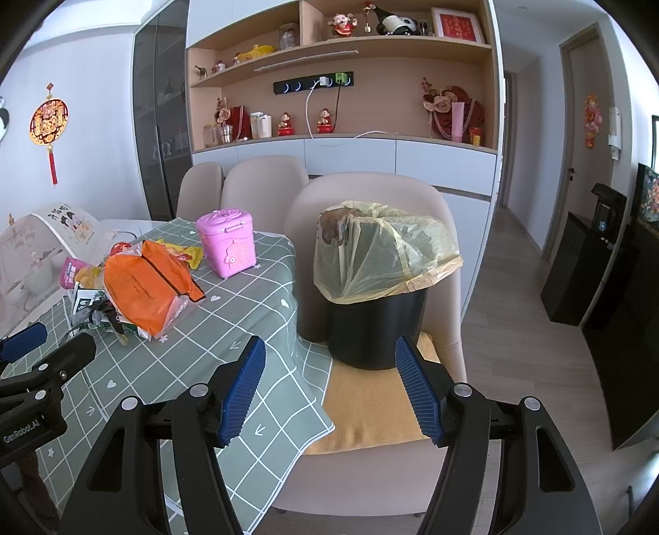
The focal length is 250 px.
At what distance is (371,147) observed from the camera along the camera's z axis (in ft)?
3.104

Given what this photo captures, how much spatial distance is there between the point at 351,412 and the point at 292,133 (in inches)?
55.32

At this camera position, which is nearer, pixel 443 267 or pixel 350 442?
pixel 443 267

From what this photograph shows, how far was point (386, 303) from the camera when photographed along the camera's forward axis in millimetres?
397

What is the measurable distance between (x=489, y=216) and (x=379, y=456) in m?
0.960

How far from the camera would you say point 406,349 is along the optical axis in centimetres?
10.4

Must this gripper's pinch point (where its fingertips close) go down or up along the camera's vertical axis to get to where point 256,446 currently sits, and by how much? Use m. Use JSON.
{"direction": "down", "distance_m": 0.138}

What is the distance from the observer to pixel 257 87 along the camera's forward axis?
3.989 ft

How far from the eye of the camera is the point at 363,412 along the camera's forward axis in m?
0.416

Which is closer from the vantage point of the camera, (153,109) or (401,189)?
(401,189)

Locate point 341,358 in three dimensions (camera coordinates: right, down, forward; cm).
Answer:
(2.1, 15.4, 46.1)

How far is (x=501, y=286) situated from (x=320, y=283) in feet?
5.735

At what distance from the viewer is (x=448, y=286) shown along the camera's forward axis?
516mm

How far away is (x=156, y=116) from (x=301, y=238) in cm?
180.6

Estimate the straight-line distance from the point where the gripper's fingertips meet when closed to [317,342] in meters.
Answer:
0.404

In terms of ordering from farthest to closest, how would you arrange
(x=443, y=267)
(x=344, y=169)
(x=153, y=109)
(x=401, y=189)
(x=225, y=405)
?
(x=153, y=109)
(x=344, y=169)
(x=401, y=189)
(x=443, y=267)
(x=225, y=405)

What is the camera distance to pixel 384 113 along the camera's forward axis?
1.082 m

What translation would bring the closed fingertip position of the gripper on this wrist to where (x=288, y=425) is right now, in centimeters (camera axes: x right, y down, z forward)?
(-4.9, 13.4, 12.5)

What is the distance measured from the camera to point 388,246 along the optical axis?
0.335m

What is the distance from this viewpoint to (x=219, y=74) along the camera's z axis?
39.07 inches

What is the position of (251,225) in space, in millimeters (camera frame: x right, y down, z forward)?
(-123, -80, 376)

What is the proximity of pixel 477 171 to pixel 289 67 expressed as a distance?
3.795ft

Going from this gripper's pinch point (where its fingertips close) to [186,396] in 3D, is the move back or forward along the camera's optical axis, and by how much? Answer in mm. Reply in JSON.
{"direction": "back", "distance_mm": 62}

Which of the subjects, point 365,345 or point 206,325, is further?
point 365,345

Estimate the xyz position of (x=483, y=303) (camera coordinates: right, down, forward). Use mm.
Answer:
(1008, 173, 1459)

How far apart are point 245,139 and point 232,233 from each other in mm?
1305

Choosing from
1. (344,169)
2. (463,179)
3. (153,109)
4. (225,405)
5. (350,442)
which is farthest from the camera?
(153,109)
